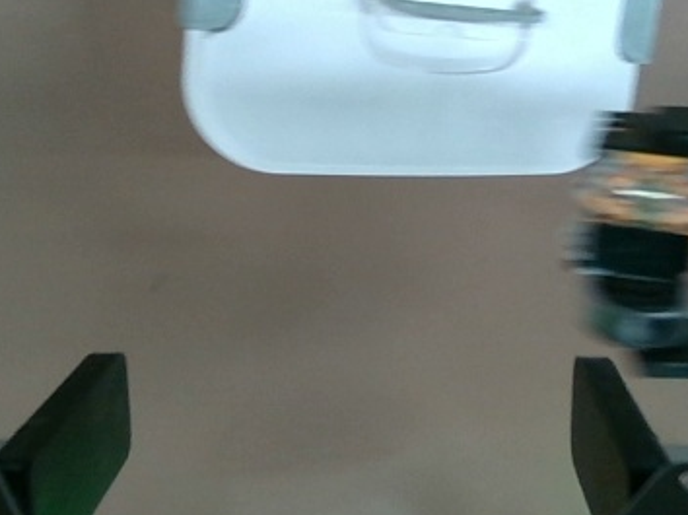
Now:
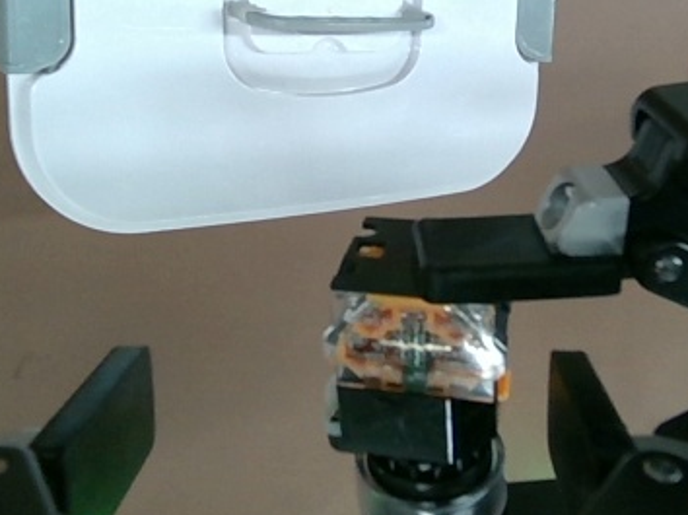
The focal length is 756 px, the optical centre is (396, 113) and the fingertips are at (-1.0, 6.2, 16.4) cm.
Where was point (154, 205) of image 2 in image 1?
[295, 151]
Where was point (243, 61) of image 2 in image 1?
[374, 37]
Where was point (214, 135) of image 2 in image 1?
[347, 97]
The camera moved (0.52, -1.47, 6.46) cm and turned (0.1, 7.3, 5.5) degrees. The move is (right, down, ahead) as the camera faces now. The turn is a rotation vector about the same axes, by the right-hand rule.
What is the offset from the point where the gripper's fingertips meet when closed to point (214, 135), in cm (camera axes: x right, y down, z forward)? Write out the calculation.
Same point in image 1: (347, 97)
Lens distortion: small
With the camera's turn undone = (347, 97) rotated by (-0.1, -7.3, -5.5) degrees = (248, 108)
Shift in x = 248 - 214 = 34 px
Pixels from centre = 248 - 396 = -148 px
Depth = (focal length · move right - pixels from centre · move ahead) / shift = (756 · 0.52 - (-148) · 6.46) / 34 = (393.12 - (-956.08)) / 34 = 1349.2 / 34 = 39.7 cm
Right of the camera = (x - centre x) · depth / focal length = (214 - 396) · 39.7 / 756 = -9.6 cm
Down from the camera = (y - centre y) · depth / focal length = (135 - 113) · 39.7 / 756 = 1.2 cm
Offset = (right, down, depth) - fingertips = (-9.6, 1.2, 39.7) - (-1.0, 6.2, 16.4) = (-8.6, -5.0, 23.3) cm
If I closed now, would that point be between the fingertips? no
